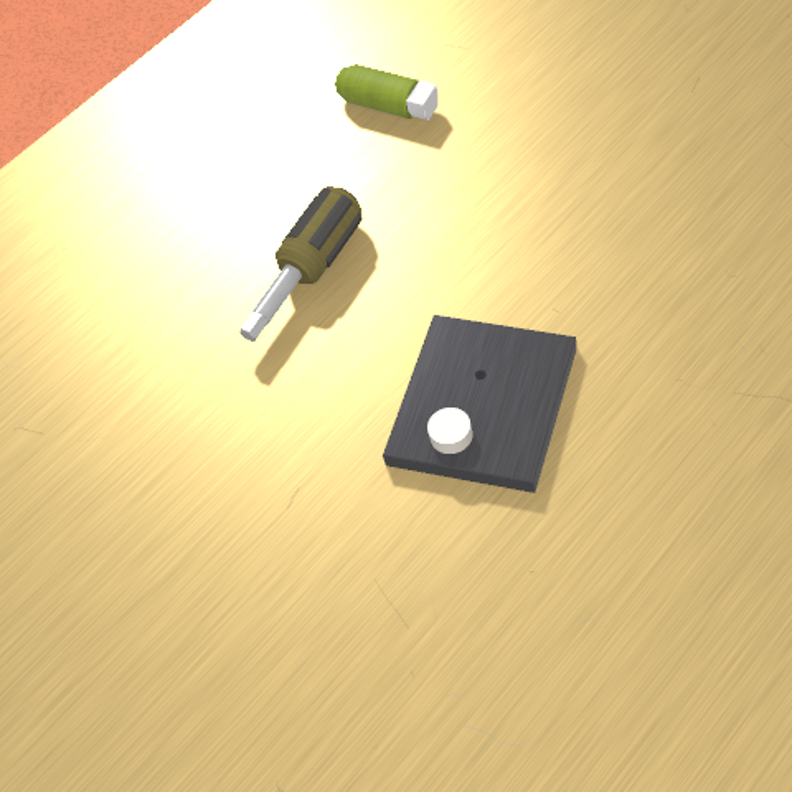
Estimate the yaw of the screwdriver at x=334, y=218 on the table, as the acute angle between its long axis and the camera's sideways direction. 61 degrees.
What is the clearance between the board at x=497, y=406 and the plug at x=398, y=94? 116 mm.
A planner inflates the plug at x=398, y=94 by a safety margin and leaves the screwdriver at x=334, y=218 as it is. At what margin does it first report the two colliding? 59 mm.
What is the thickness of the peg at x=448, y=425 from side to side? 17 mm.
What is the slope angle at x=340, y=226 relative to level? 67 degrees.
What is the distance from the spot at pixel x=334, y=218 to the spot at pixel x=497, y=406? 116 mm.
